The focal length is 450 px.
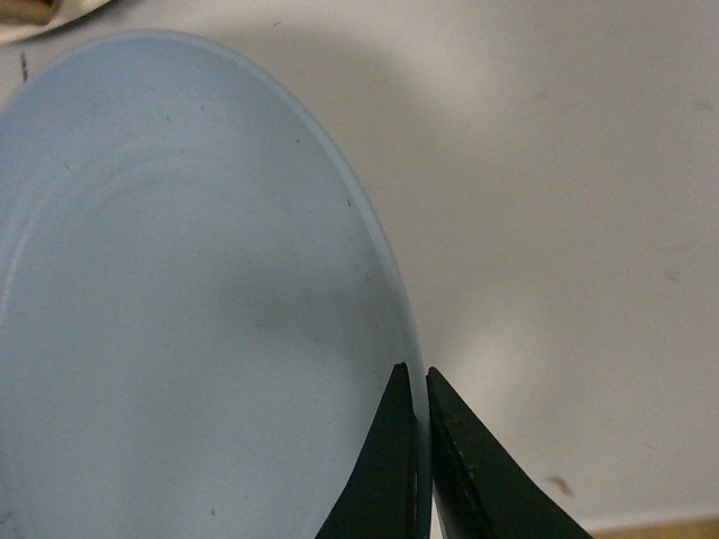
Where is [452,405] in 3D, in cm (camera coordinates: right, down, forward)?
(1.7, 2.4, 8.3)

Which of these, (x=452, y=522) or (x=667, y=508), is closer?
(x=452, y=522)

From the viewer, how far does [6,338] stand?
0.177 meters

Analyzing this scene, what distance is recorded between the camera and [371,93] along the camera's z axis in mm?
181

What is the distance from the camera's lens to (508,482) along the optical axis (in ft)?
0.220

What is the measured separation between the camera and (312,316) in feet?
0.402

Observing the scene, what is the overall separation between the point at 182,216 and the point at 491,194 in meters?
0.112

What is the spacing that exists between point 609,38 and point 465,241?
0.314ft

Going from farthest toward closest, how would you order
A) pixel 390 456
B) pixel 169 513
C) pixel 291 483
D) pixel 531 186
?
pixel 531 186 > pixel 169 513 > pixel 291 483 > pixel 390 456

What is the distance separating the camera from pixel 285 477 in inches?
4.93

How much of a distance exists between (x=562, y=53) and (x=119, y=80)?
160 mm

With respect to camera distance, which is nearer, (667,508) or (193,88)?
(193,88)

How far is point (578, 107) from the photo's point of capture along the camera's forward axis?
0.559ft

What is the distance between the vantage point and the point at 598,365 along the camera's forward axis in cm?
16.4

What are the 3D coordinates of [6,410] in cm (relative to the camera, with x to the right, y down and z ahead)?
(-14.2, 5.4, 17.7)

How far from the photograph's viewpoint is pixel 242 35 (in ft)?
0.620

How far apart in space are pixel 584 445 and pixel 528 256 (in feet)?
0.237

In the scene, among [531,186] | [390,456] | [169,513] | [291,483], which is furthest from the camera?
[531,186]

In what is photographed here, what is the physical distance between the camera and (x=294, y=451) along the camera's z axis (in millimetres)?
124

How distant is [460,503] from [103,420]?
13.9cm

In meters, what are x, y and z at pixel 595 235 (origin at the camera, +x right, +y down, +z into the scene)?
(0.088, -0.015, 0.166)
